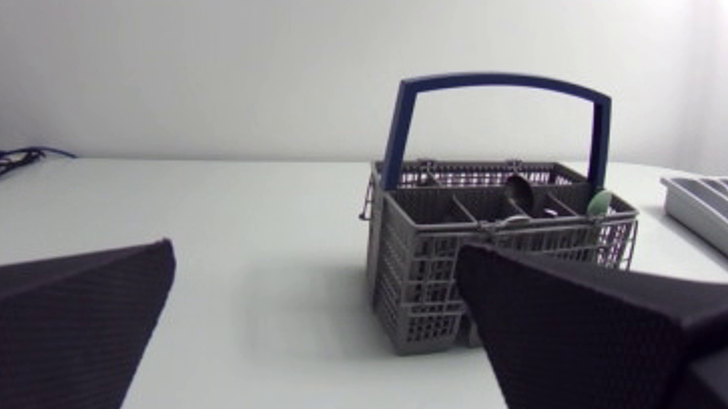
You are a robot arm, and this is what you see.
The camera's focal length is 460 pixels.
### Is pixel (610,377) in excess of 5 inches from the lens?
no

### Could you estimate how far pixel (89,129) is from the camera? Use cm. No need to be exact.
71 centimeters

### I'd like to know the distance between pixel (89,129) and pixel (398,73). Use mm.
578 millimeters

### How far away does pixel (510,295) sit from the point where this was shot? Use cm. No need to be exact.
9 centimeters

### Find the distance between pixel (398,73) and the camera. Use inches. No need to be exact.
31 inches

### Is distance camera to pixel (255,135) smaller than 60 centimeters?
no

